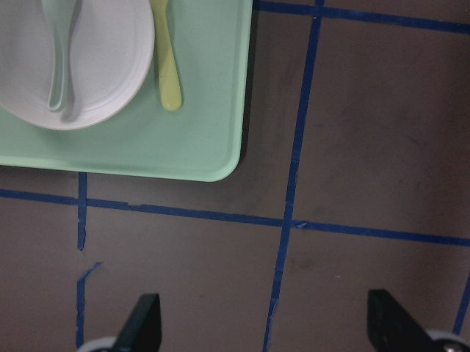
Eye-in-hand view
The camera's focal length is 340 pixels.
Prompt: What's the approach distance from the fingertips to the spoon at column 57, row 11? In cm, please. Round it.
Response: 21cm

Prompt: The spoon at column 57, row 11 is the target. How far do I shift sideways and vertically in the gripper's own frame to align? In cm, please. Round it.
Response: left 20cm / up 21cm

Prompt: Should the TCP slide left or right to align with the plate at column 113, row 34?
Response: left

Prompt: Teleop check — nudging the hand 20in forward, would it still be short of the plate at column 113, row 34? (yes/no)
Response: no

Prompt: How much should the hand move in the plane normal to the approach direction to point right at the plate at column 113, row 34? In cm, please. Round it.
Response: left 14cm / up 18cm

